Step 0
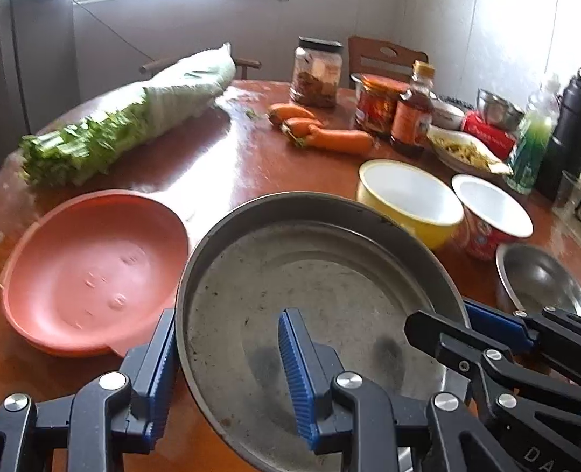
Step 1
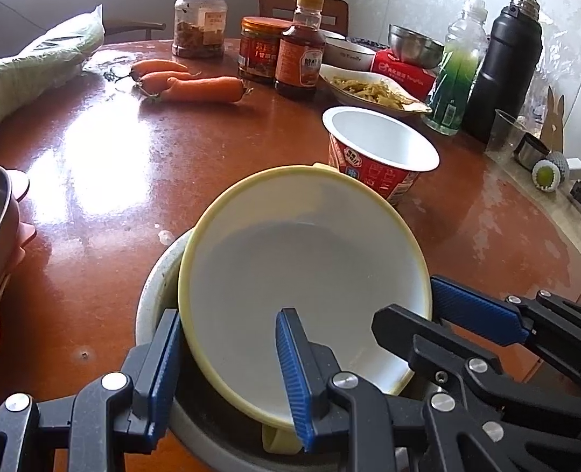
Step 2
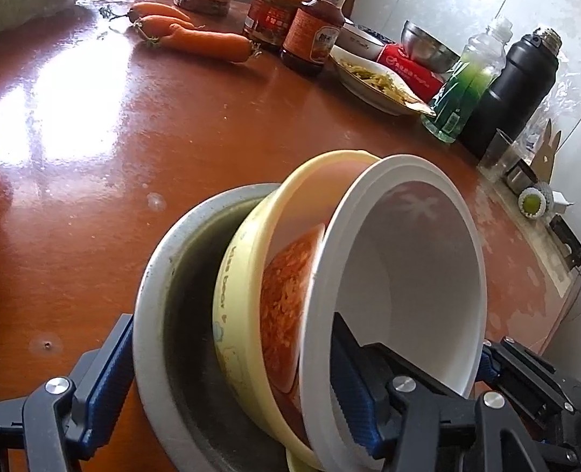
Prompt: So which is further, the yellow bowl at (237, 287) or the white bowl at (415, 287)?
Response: the white bowl

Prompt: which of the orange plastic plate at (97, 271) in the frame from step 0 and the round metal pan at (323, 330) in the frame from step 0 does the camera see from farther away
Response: the orange plastic plate

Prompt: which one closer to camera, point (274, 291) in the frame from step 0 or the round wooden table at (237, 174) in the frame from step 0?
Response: point (274, 291) in the frame from step 0

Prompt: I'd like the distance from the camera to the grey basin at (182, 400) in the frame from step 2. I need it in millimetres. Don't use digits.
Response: eighty millimetres

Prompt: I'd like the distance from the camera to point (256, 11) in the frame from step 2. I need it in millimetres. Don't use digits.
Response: three hundred eighty-three millimetres

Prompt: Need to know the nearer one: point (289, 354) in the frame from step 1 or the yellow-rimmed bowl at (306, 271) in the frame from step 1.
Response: point (289, 354) in the frame from step 1

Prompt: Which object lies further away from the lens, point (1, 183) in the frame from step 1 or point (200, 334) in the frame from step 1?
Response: point (1, 183) in the frame from step 1

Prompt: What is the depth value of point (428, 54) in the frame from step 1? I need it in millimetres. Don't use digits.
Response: four hundred eighty-three millimetres

